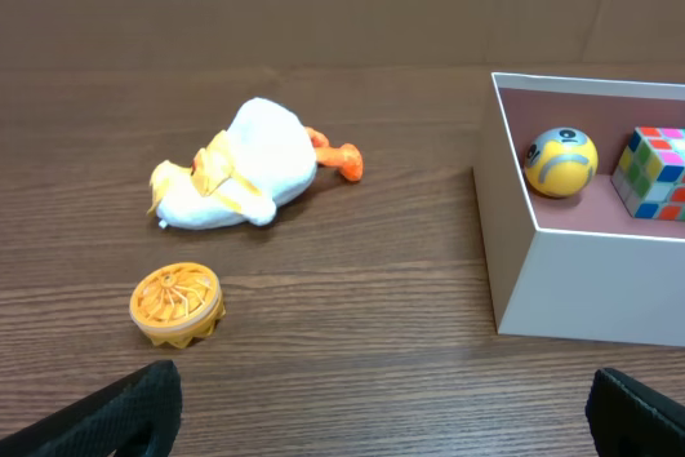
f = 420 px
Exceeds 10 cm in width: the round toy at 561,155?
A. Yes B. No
B

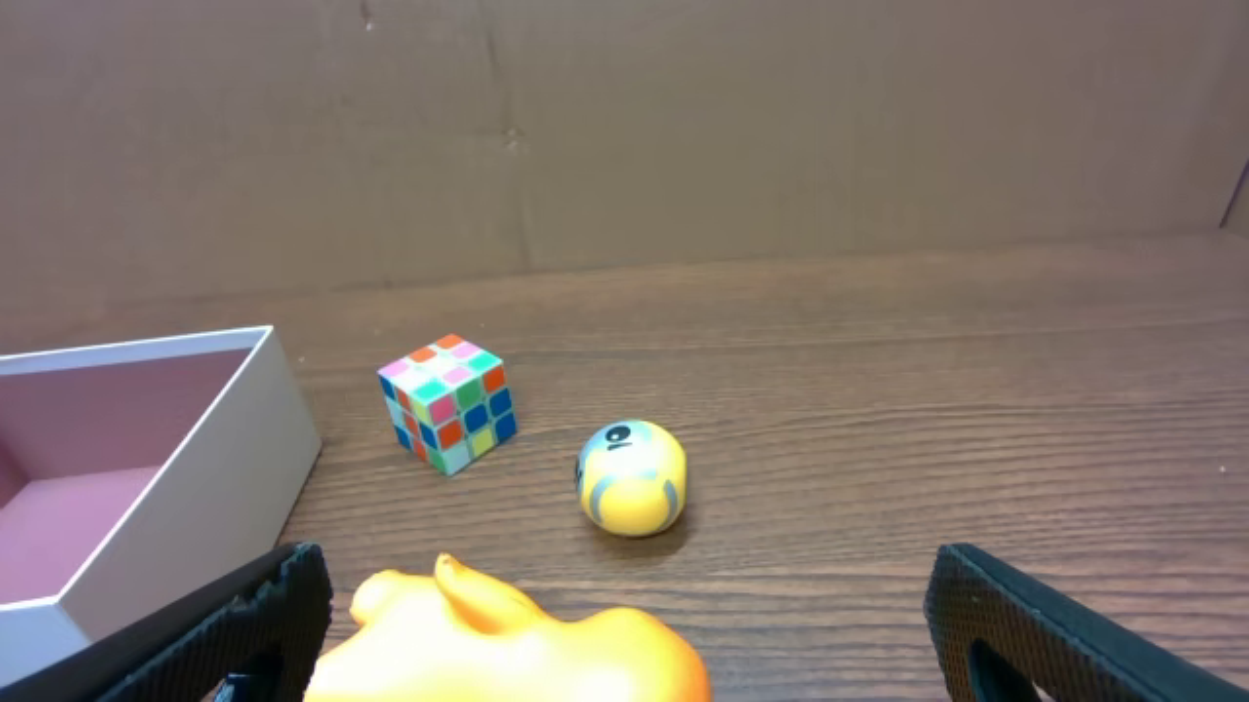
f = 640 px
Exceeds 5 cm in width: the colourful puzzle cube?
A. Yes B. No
A

